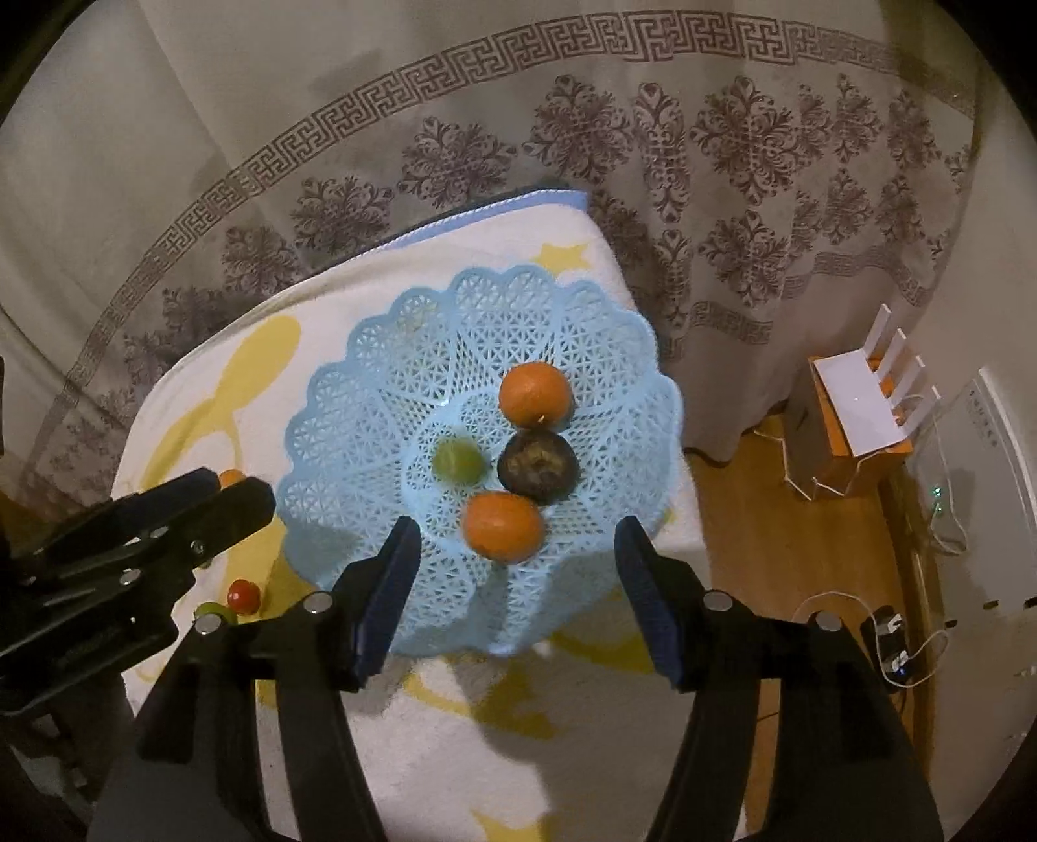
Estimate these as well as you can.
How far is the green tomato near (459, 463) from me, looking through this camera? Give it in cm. 21.7 cm.
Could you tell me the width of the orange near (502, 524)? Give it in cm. 4.0 cm.
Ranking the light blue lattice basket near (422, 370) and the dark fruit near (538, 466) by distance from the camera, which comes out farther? The light blue lattice basket.
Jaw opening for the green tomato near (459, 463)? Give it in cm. 3.1 cm.
